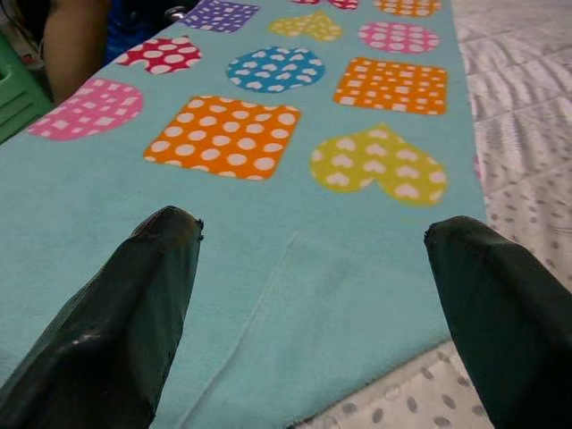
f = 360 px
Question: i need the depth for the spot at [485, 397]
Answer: 0.075 m from the camera.

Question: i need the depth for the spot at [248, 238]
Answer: 0.287 m from the camera.

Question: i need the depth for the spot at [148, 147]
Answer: 0.375 m from the camera.

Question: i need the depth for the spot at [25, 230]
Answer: 0.291 m from the camera.

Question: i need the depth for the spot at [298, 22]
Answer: 0.641 m from the camera.

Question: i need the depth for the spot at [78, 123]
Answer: 0.406 m from the camera.

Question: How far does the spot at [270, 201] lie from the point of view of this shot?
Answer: It's 0.318 m away.

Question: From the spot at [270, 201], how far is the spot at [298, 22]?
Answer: That's roughly 0.458 m.

